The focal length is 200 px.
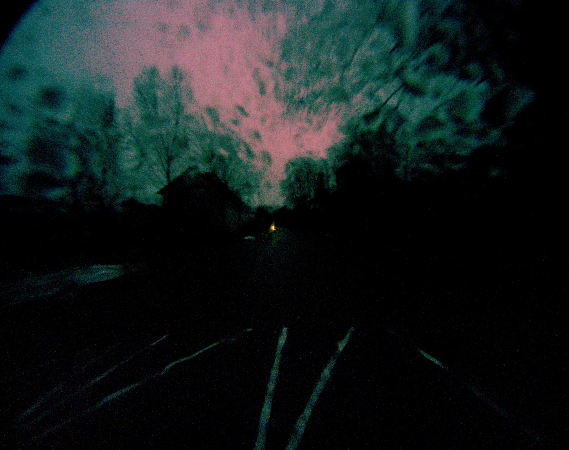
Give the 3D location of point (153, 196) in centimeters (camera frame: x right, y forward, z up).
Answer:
(-1619, 2456, 375)

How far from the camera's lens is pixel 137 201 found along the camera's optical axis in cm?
2293

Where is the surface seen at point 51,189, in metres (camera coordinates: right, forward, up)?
(-24.94, 21.31, 4.01)

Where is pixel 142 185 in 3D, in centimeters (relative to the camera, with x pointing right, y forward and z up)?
(-1684, 2350, 490)

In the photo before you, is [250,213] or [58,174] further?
[250,213]

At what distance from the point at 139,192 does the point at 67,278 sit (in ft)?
57.1

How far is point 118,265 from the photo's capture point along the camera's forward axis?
9217mm

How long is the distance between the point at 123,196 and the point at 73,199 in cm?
442

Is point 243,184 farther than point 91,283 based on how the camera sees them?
Yes

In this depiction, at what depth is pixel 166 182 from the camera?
2362cm

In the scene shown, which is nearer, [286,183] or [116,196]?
[116,196]

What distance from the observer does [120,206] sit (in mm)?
20019

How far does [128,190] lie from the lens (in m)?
21.8

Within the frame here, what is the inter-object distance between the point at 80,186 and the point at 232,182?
641 inches

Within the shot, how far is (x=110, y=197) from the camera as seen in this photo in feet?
67.5

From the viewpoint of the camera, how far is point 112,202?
70.6 feet

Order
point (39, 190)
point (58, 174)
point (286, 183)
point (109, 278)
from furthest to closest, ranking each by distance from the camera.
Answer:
point (286, 183), point (39, 190), point (58, 174), point (109, 278)

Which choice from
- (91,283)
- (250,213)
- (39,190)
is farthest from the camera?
(250,213)

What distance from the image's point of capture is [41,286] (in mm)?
5822

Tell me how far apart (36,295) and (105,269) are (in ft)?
12.1

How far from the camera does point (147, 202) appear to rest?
2085 centimetres

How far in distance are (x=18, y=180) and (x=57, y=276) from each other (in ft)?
66.2

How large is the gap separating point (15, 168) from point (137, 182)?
32.1ft
